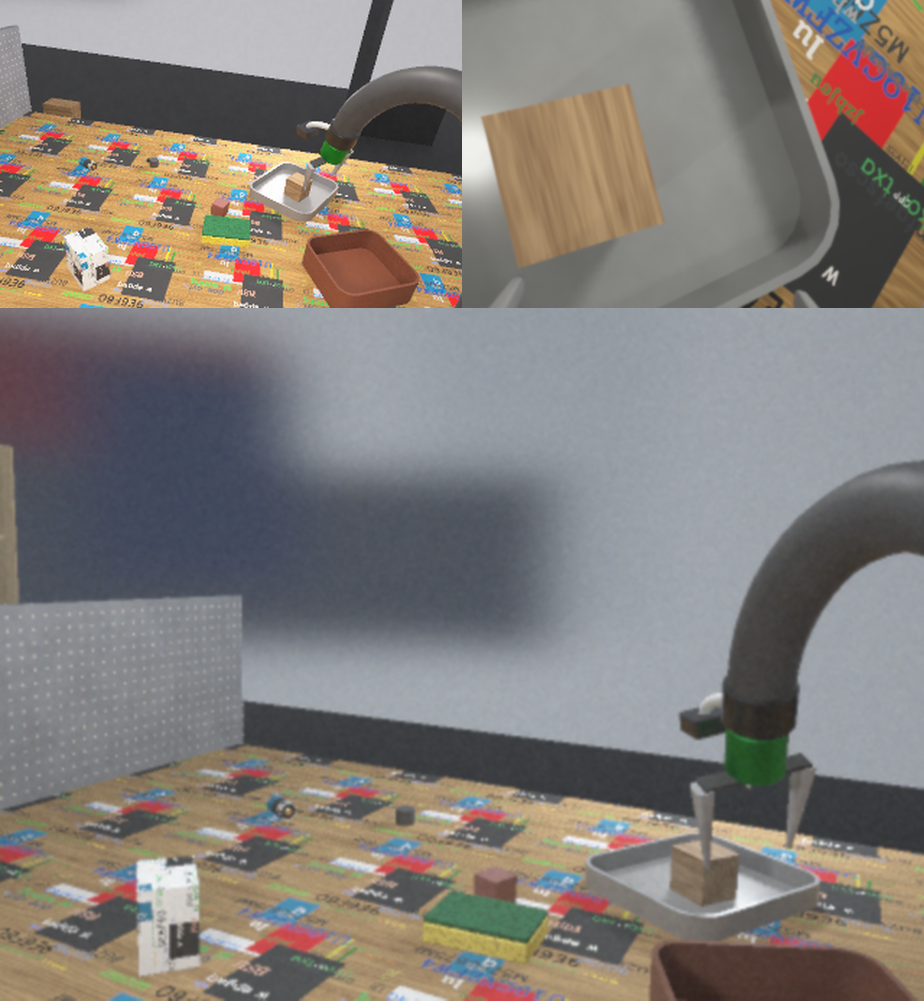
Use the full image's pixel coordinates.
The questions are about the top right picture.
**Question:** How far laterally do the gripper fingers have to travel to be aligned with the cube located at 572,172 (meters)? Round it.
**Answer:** Left: 0.03 m

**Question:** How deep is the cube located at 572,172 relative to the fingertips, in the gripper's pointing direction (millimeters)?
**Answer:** 12 mm

